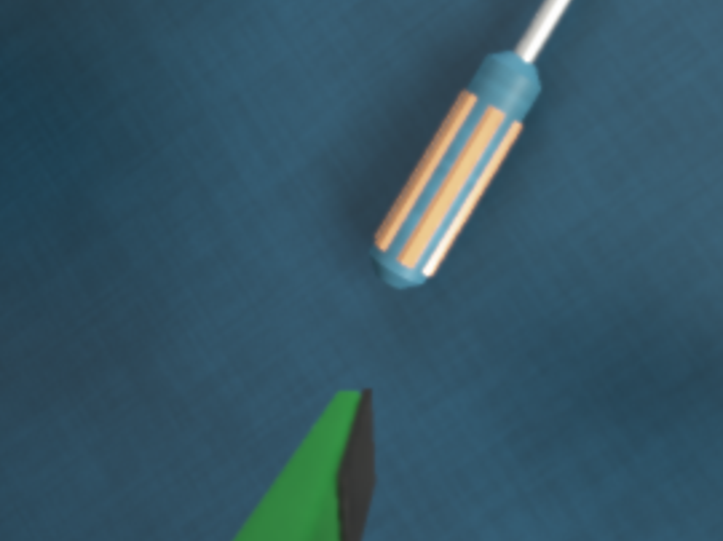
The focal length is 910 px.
**Along the viewing direction, how far away is the screwdriver @ x=477, y=135?
a) 10.3 cm
b) 22.2 cm
c) 32.6 cm
d) 15.2 cm**
d)

**Is pixel x=595, y=534 set back farther from the camera than pixel x=145, y=357?
a) Yes
b) No**
b)

**Say the depth of pixel x=97, y=263.
a) 53.4 cm
b) 19.0 cm
c) 31.8 cm**
b)

